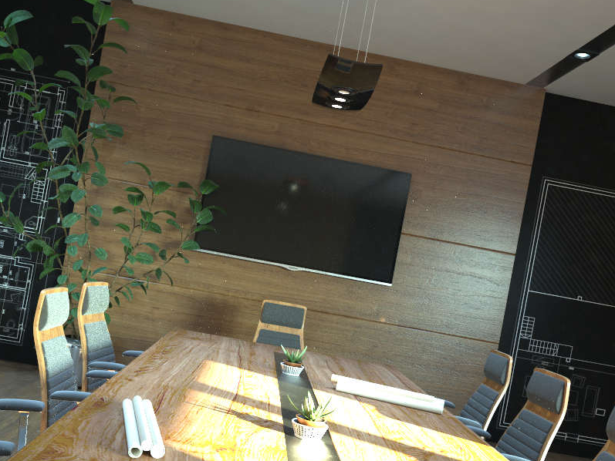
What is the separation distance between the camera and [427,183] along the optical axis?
7025 millimetres

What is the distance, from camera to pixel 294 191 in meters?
6.86

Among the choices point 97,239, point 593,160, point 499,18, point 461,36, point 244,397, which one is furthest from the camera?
point 593,160

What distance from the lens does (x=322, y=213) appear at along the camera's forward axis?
270 inches

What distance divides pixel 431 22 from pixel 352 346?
124 inches

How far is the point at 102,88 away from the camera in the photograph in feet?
22.4

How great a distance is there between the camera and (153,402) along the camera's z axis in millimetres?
2778

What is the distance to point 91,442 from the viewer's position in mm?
2103

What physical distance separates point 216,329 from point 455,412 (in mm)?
2597

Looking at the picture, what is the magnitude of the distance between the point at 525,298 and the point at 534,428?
3.52 m

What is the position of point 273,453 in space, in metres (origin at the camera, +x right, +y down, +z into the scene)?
(-0.12, 0.78, 2.35)

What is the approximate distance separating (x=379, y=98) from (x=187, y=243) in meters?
2.43

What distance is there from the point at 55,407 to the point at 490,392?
9.26 ft

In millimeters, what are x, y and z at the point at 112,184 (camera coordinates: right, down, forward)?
(-1934, -452, 6810)

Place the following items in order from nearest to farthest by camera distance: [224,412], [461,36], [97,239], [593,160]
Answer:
[224,412], [461,36], [97,239], [593,160]

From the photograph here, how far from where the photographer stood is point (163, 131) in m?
6.87

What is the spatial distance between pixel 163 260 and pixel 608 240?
4624 mm

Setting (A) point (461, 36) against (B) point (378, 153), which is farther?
(B) point (378, 153)

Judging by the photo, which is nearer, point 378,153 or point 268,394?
point 268,394

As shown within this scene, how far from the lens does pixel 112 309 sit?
6.76m

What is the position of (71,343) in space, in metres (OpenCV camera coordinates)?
(-2.12, 1.02, 6.10)

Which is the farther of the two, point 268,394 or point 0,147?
point 0,147

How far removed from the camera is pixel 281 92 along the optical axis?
6962 millimetres
